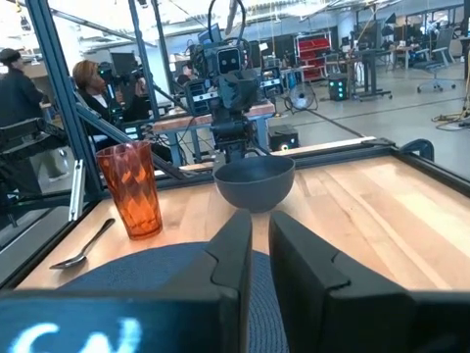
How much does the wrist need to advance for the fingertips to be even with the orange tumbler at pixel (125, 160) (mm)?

Around 396 millimetres forward.

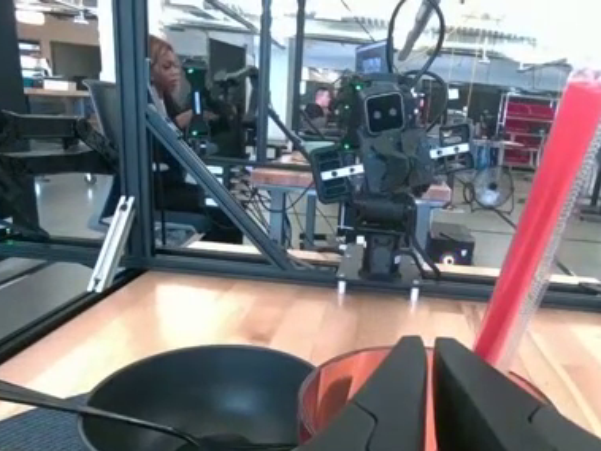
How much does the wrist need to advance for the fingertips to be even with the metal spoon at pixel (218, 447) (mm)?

Around 195 millimetres forward.

